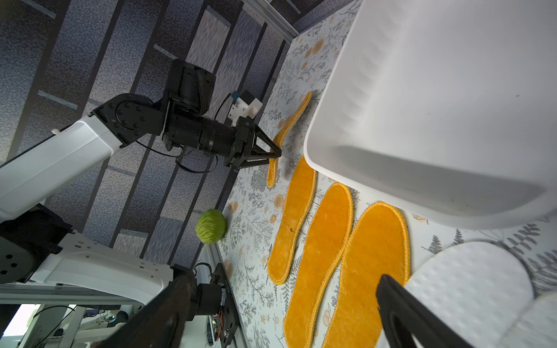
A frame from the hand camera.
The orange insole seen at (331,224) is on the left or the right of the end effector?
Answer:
Right, judging by the image.
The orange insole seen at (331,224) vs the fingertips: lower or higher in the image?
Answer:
In the image, the orange insole seen at (331,224) appears higher than the fingertips.
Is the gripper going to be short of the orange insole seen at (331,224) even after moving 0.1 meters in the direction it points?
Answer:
yes
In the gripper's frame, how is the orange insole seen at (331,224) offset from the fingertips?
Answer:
It's 0.073 meters right, 0.101 meters down and 0.167 meters forward.
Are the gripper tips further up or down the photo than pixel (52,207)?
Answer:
In the photo, the gripper tips appear further down.
